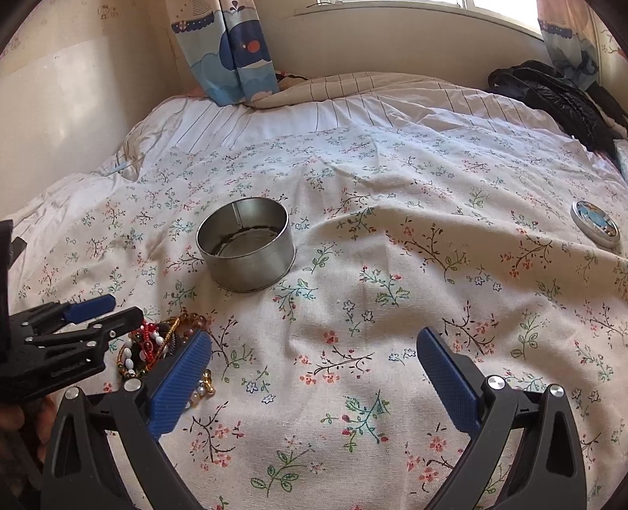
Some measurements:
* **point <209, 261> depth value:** 8.9 inches
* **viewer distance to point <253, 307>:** 8.6 inches
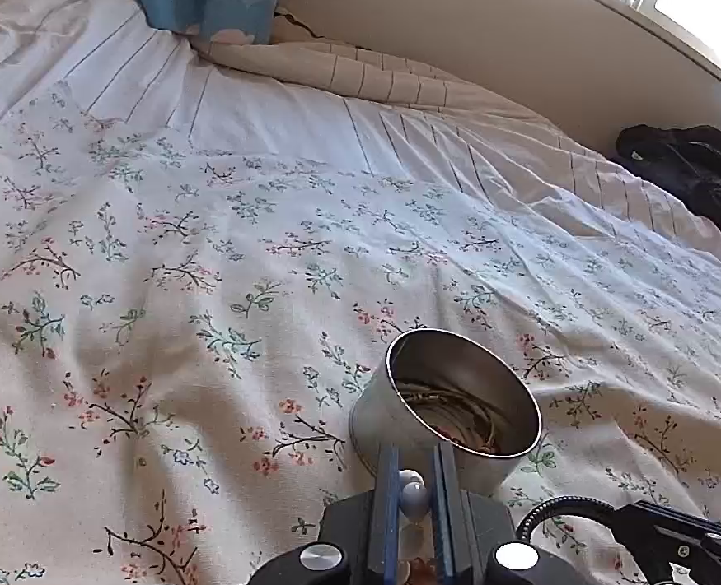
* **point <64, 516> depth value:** 7.1 inches
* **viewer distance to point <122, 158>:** 17.6 inches
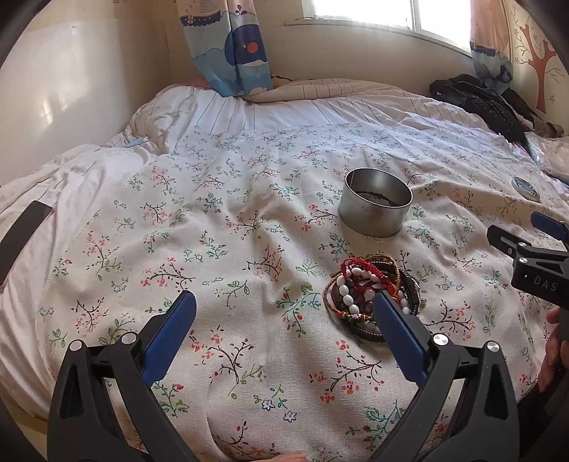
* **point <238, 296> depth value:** 7.9 inches
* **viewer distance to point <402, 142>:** 17.6 inches
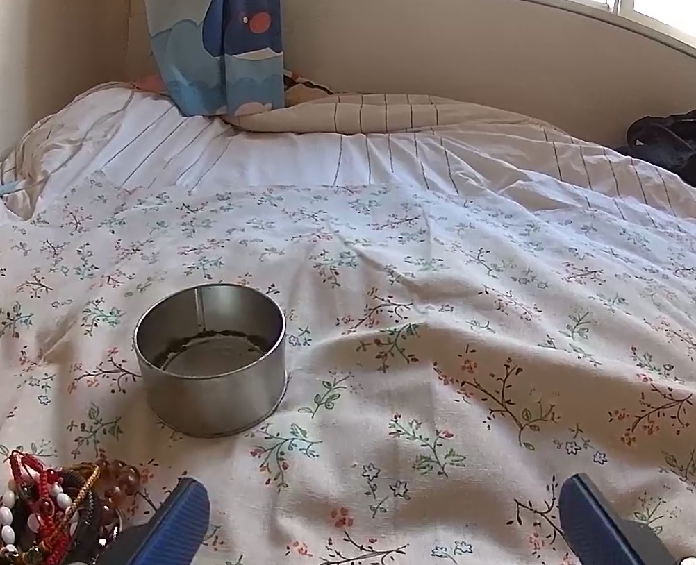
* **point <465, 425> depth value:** 8.8 inches
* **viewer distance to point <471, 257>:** 15.9 inches
